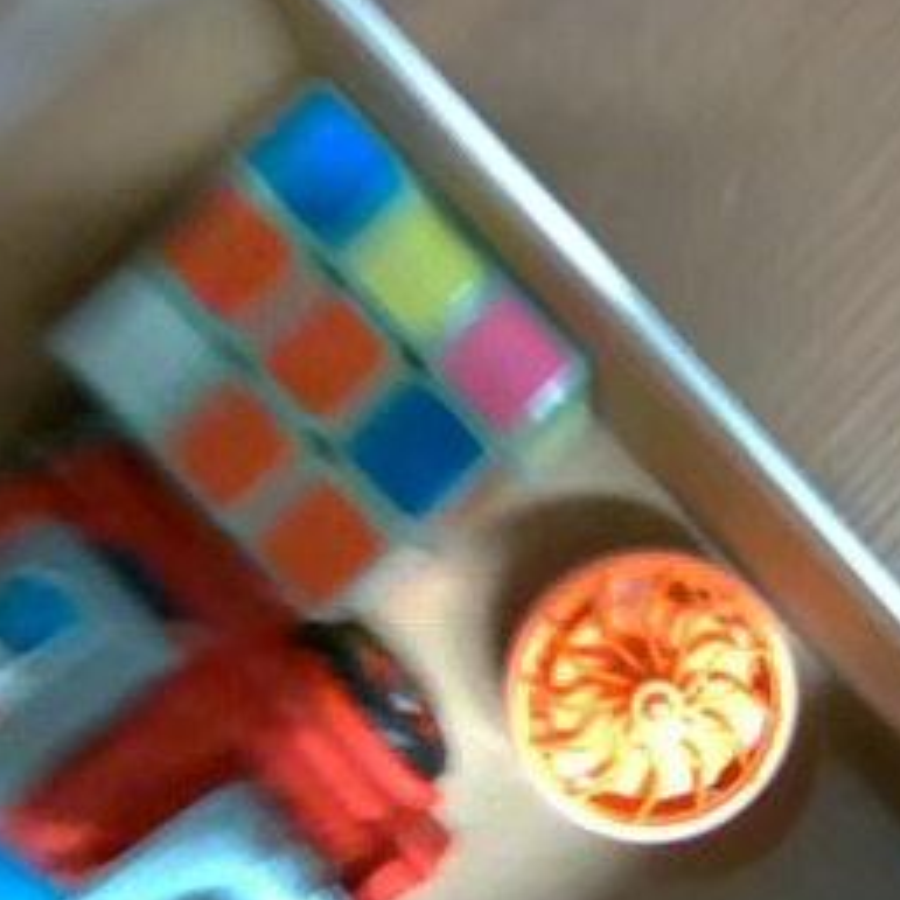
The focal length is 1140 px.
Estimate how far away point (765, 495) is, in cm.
13.8
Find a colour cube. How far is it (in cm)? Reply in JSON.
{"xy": [313, 348], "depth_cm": 16.8}
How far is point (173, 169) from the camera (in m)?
0.17
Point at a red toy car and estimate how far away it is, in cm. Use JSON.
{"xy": [288, 712], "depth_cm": 16.8}
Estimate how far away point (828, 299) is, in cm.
22.8
